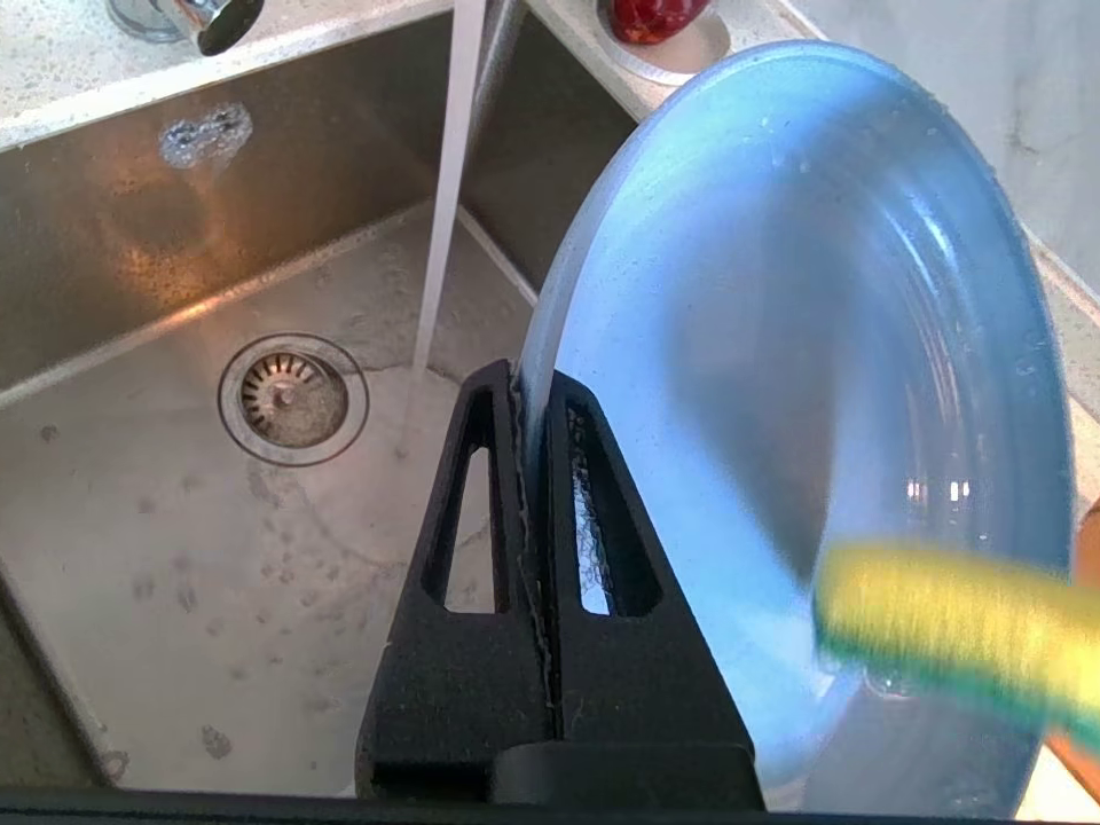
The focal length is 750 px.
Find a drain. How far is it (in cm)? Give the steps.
Position in the image: (292, 387)
Edge pixels: (219, 399), (367, 399)
Span in pixels = 367 - 219 = 148 px
True span ≈ 10.8 cm
Depth = focal length × true span / span in pixels = 750 × 10.8 / 148 = 54.7 cm
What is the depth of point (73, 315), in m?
0.497
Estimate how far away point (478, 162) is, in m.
0.606
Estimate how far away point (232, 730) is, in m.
0.456
